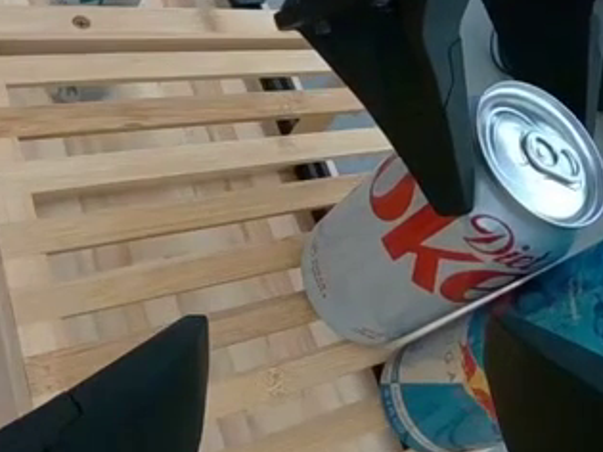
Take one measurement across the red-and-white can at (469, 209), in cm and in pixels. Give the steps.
Real size: about 12.9 cm
Edge pixels: (318, 313), (584, 132)
Size in pixels = sqrt((584 - 318)^2 + (313 - 132)^2) = 322 px
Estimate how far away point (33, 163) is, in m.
0.258
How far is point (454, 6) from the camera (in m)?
0.157
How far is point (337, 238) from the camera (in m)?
0.250
